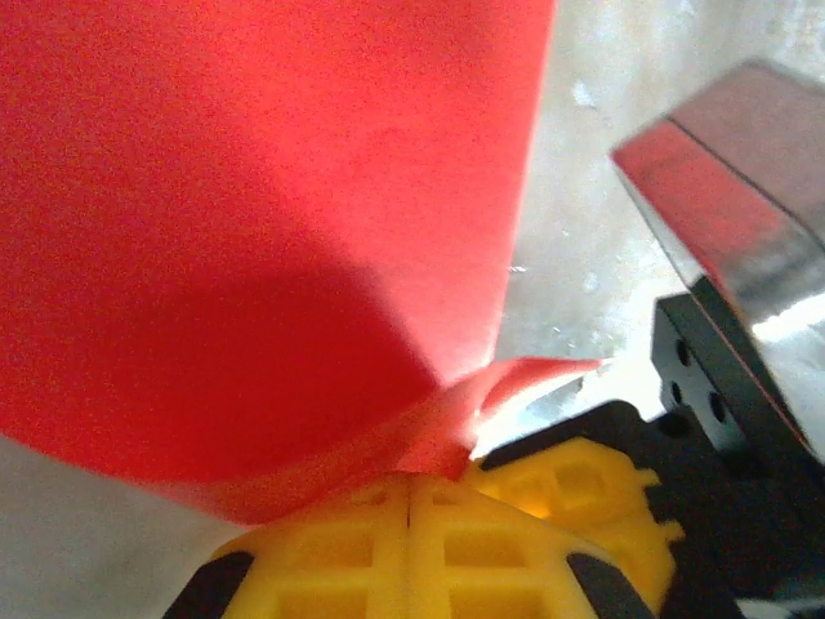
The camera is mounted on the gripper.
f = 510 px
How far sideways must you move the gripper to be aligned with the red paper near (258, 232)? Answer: left by 2.0 cm
